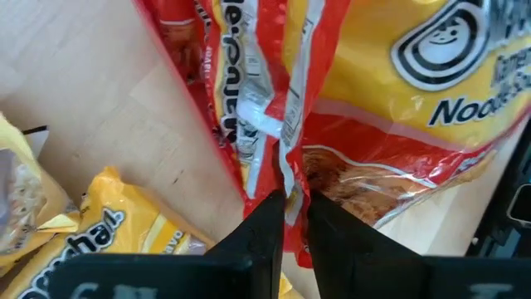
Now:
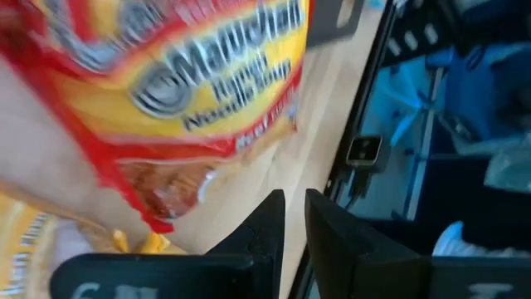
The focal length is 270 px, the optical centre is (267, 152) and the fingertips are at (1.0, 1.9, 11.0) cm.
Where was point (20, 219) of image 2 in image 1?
[160, 234]
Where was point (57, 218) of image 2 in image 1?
[189, 236]
